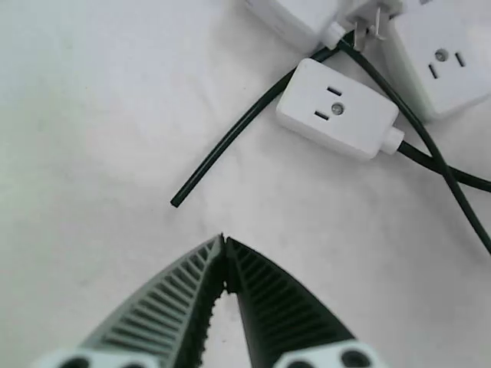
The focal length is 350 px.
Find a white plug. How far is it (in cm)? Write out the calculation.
Pixel: (333, 110)
Endpoints: (287, 87), (400, 143)
Size in the image = √((400 - 287)² + (143 - 87)²) = 126 px
Actual size ≈ 5.3 cm
Distance = focal length × actual size / size in the image = 350 × 5.3 / 126 = 14.7 cm
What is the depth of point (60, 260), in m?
0.17
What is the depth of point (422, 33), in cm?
13.9
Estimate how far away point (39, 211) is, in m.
0.17
